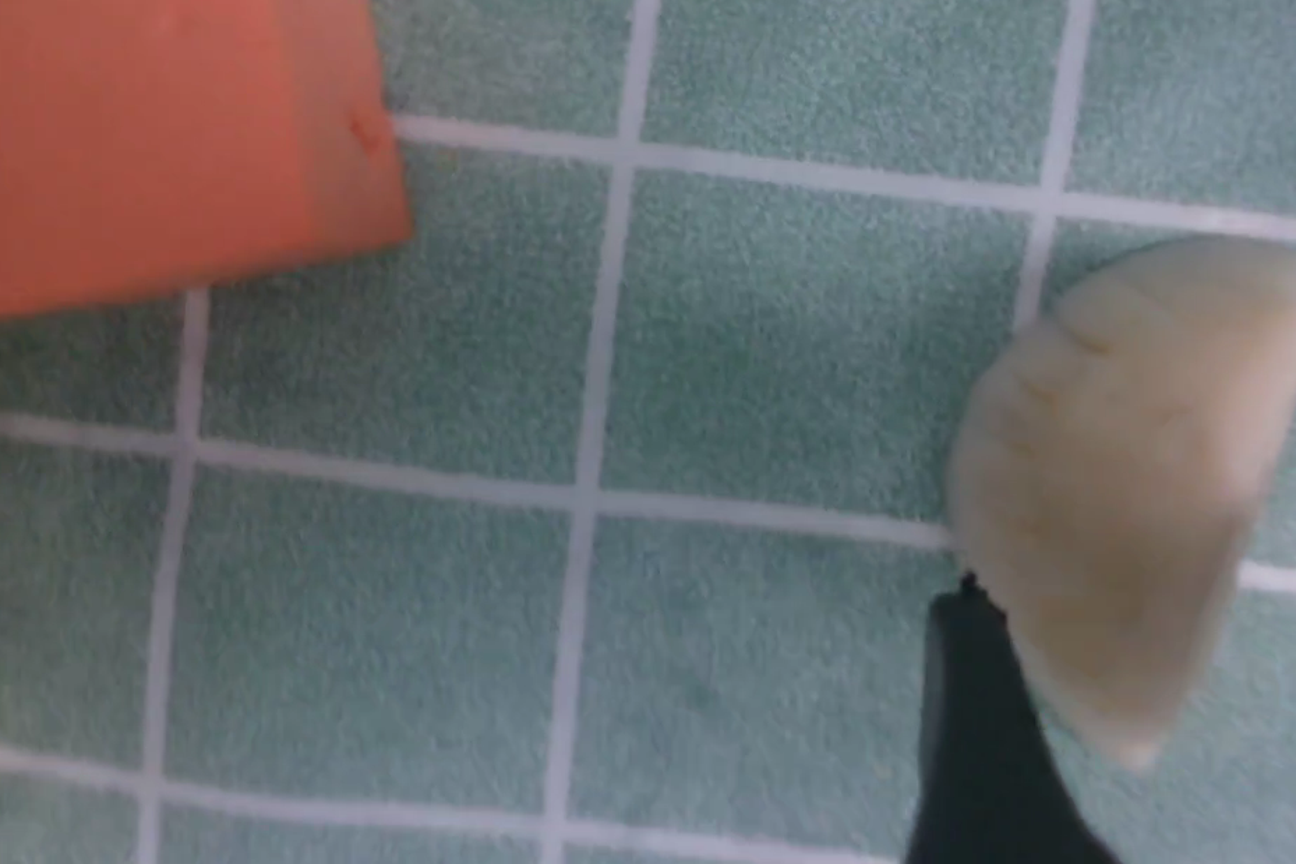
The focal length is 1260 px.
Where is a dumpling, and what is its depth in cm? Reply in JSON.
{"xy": [1134, 401], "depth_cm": 14.0}
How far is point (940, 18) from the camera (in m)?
0.149
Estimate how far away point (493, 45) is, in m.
0.152
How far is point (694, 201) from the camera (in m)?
0.152
